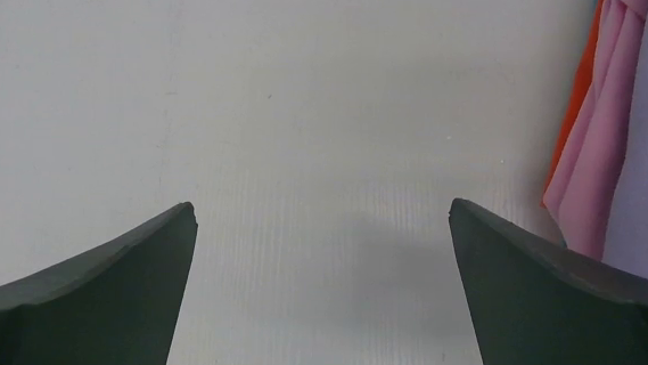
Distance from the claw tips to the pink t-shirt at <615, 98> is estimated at 14.7 centimetres.
